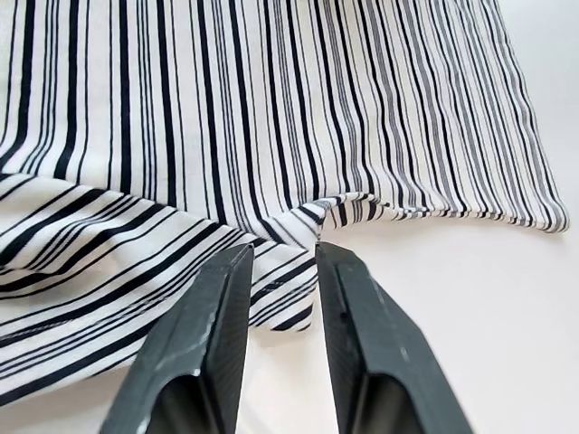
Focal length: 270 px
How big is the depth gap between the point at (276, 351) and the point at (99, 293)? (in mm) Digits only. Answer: 21
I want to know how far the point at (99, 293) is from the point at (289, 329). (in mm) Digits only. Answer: 81
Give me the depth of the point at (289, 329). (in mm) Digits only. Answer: 132
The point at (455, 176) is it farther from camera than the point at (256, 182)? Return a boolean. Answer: true
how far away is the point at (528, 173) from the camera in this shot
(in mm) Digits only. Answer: 235
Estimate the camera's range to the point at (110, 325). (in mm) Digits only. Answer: 106
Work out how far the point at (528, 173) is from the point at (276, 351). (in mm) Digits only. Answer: 260
